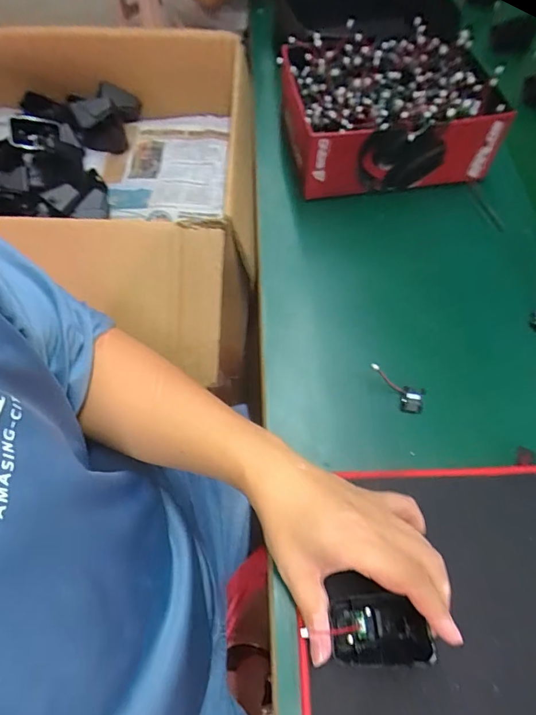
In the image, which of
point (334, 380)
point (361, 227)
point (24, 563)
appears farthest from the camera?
point (361, 227)

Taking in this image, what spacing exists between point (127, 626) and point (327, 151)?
1.572 ft

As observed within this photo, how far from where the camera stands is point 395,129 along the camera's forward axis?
0.461 meters

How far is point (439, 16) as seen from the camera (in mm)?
521

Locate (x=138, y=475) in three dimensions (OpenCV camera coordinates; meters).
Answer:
(-0.121, 0.110, 0.400)

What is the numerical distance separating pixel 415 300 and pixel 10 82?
0.679 meters

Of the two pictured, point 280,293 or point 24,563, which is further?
point 280,293

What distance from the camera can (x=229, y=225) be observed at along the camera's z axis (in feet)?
1.516

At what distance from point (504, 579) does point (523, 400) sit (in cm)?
16.4

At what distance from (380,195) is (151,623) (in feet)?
1.681

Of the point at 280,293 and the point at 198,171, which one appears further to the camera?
the point at 198,171

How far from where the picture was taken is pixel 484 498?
1.259 ft

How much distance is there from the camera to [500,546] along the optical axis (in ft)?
1.215

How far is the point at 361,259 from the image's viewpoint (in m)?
0.493

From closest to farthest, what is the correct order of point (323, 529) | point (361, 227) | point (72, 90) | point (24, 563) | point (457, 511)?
1. point (24, 563)
2. point (323, 529)
3. point (457, 511)
4. point (361, 227)
5. point (72, 90)

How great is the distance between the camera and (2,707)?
0.622ft

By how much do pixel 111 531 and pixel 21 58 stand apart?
0.676m

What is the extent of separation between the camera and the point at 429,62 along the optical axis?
1.783ft

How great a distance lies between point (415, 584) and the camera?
28.8 centimetres

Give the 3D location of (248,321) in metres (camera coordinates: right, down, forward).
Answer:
(-0.027, -0.049, 0.587)

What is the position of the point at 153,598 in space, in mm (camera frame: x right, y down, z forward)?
(-91, 192, 342)

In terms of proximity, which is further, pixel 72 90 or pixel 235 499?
pixel 72 90

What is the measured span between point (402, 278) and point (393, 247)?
0.042 meters
